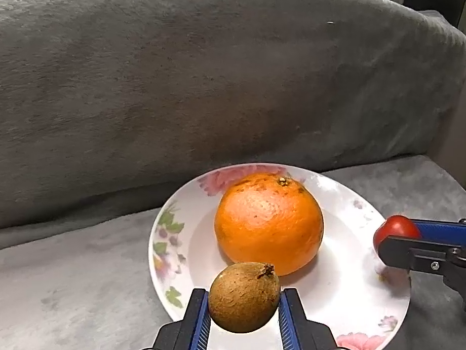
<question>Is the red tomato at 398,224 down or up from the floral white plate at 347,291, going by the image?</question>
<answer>up</answer>
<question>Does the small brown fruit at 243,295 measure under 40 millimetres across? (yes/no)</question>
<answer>yes</answer>
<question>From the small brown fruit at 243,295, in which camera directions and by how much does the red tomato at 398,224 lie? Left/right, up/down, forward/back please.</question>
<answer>95 millimetres right, 22 millimetres up, 72 millimetres forward</answer>
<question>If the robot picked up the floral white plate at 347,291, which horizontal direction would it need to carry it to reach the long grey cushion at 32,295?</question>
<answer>left</answer>
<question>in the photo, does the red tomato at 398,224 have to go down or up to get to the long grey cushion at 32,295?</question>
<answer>down</answer>
